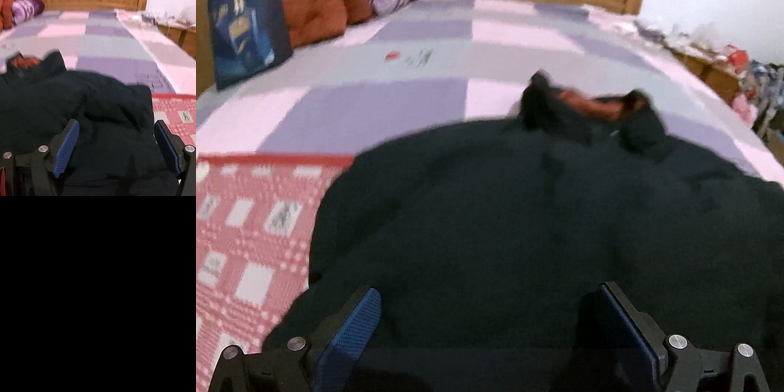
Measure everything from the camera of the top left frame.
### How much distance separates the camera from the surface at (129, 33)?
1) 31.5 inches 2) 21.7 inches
1

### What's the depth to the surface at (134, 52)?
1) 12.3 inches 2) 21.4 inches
2

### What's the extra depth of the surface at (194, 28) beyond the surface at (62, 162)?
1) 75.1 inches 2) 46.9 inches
2

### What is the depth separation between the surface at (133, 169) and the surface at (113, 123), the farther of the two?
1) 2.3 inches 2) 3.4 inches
1

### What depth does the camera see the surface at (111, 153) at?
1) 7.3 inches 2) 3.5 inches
1

